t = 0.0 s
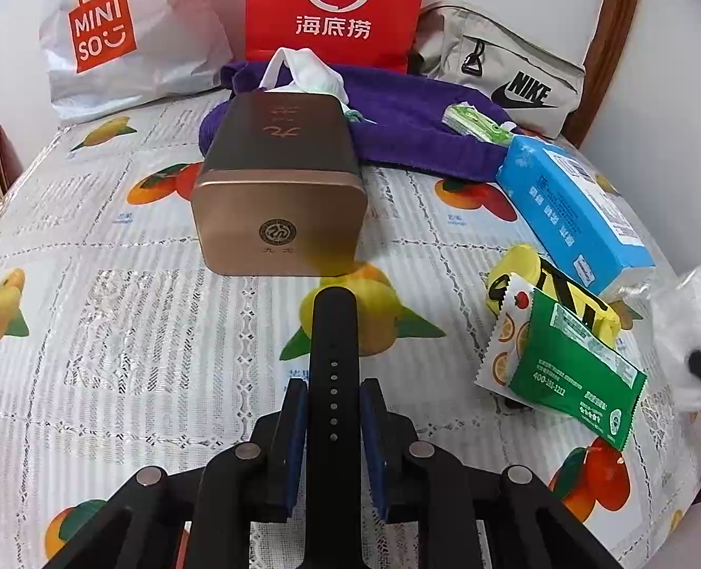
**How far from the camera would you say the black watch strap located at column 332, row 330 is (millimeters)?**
138 millimetres

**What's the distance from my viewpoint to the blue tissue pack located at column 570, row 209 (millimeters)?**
207 millimetres

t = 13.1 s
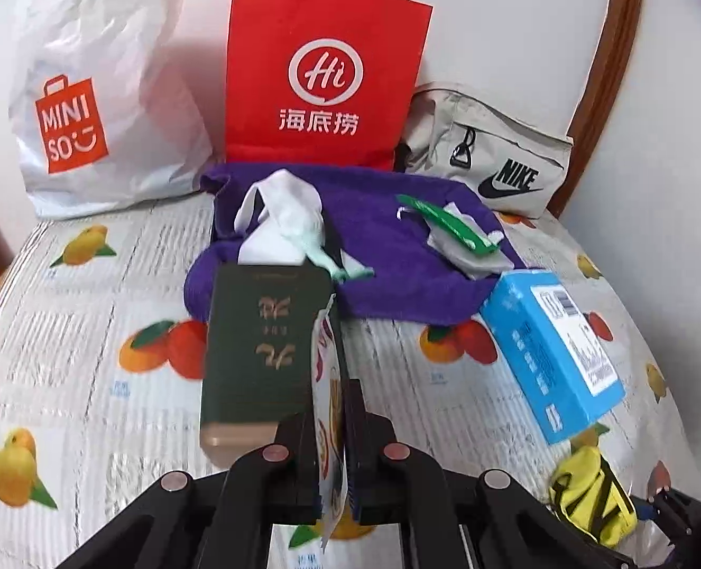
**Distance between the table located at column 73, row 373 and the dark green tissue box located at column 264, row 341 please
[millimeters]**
167 millimetres

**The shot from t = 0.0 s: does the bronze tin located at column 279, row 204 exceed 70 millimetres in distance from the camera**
yes

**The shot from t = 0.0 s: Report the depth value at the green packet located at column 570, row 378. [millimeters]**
138 millimetres

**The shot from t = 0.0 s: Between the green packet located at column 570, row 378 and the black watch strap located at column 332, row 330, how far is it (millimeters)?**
128 millimetres

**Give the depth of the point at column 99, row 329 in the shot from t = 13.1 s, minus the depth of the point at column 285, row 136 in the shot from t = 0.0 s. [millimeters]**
52 millimetres

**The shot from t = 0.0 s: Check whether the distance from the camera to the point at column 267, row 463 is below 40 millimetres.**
no

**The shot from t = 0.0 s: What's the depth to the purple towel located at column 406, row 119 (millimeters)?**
336 millimetres

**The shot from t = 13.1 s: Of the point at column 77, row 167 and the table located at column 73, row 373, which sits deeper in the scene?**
the point at column 77, row 167

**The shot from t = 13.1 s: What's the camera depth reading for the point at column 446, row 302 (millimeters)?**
272 millimetres

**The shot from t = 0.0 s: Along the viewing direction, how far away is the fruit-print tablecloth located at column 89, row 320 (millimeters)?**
135 millimetres

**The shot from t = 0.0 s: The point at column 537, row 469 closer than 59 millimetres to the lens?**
no

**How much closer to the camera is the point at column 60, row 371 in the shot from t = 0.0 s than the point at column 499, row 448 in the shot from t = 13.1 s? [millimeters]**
100 millimetres

